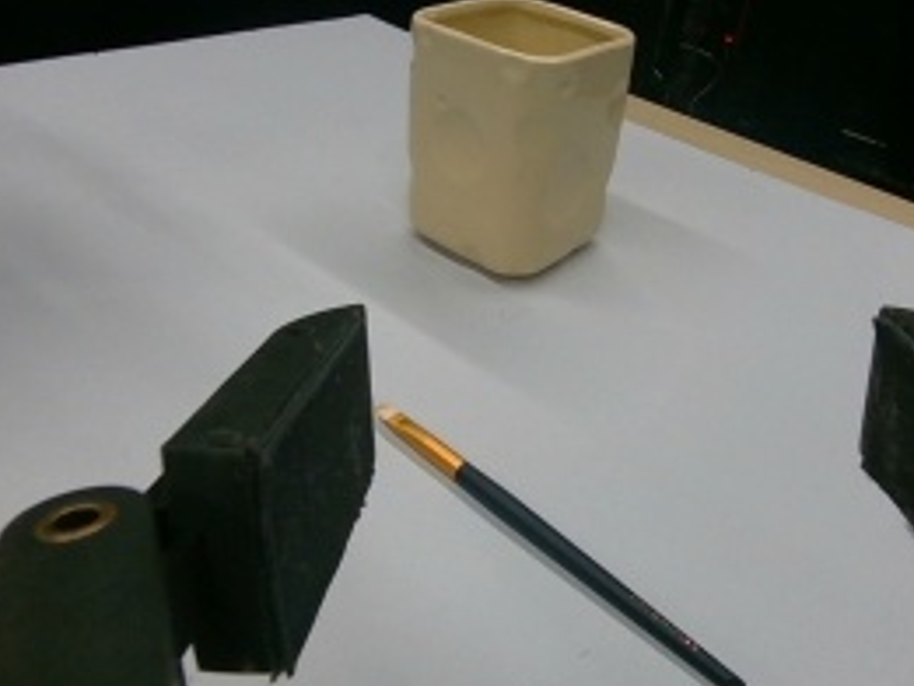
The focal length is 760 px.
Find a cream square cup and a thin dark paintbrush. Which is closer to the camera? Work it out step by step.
Cream square cup: pixel (516, 131), depth ≈ 31.7 cm
Thin dark paintbrush: pixel (555, 547), depth ≈ 23.7 cm
Comparison: 23.7 < 31.7
Answer: thin dark paintbrush
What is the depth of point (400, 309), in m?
0.34
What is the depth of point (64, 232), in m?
0.35
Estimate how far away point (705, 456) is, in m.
0.28
